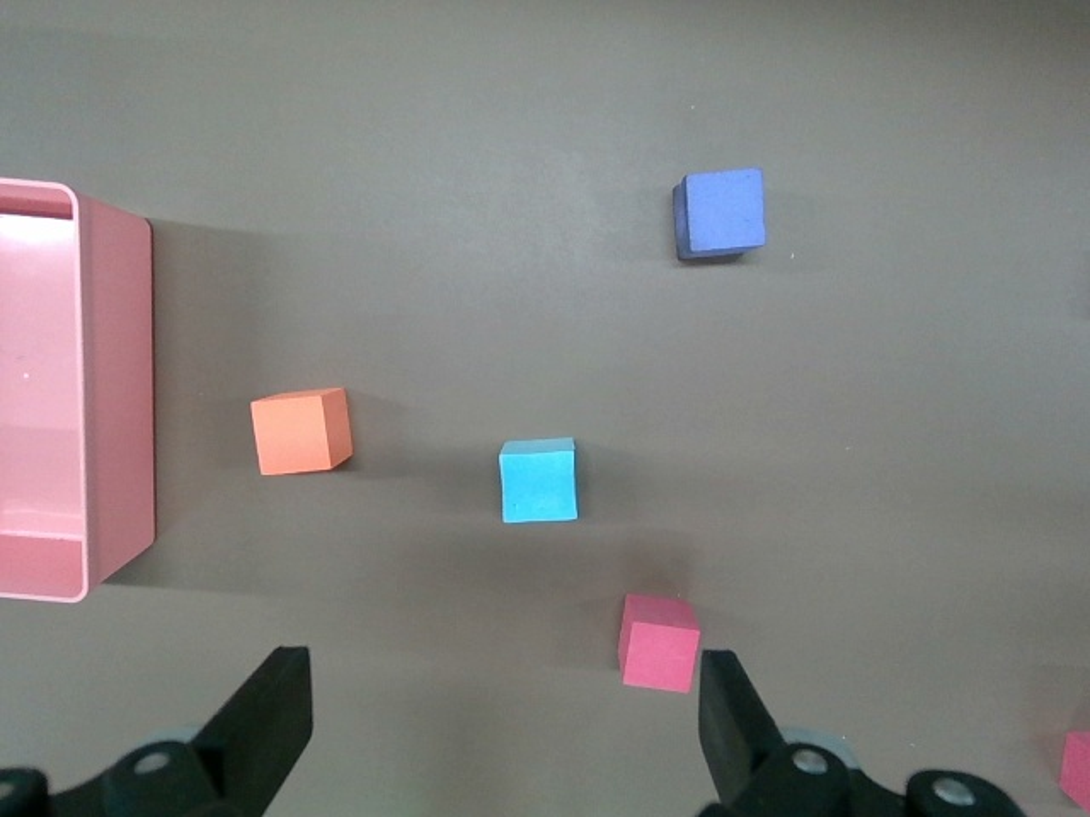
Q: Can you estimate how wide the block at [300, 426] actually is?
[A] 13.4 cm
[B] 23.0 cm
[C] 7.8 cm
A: C
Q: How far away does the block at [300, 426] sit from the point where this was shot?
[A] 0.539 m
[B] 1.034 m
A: A
